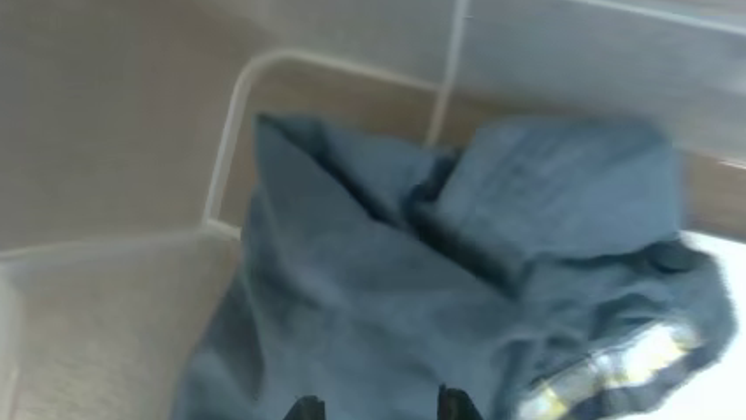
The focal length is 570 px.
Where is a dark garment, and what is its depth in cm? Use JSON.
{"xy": [481, 269], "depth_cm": 15.2}
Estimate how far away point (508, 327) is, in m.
0.143
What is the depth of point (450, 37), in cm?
20.2
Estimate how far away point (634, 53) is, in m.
0.189
